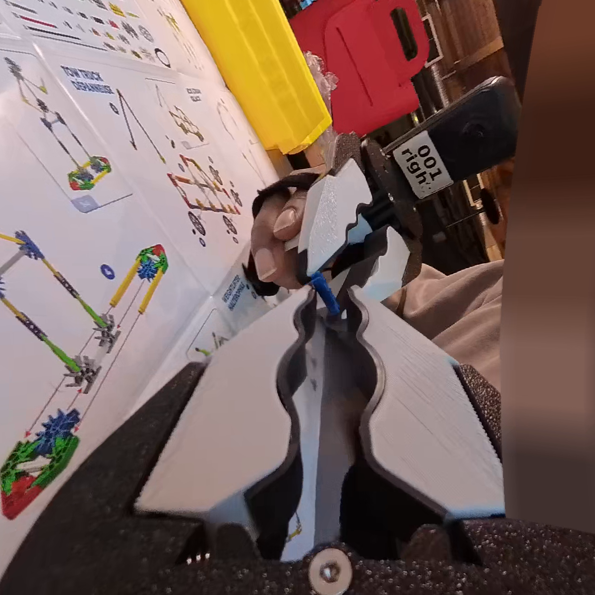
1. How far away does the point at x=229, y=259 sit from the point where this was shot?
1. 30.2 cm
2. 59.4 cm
1.
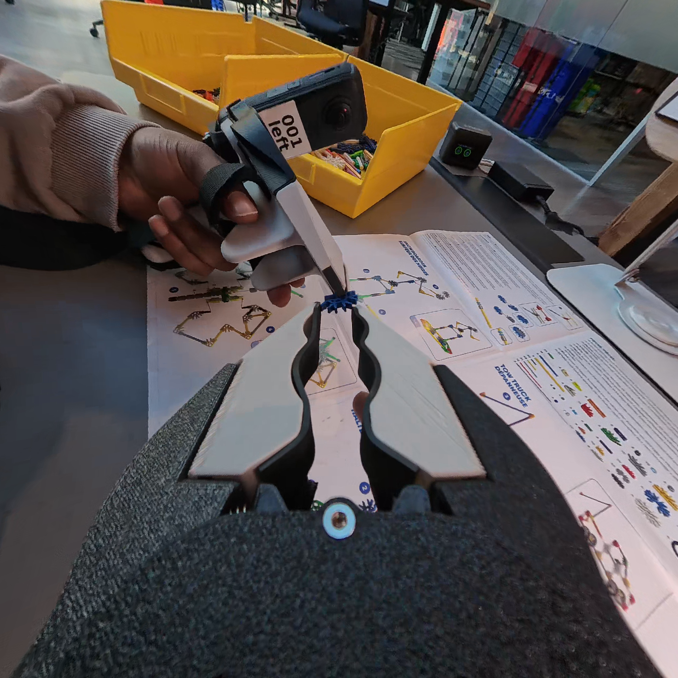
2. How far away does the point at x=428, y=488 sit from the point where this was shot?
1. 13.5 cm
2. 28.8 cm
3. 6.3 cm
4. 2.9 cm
3.
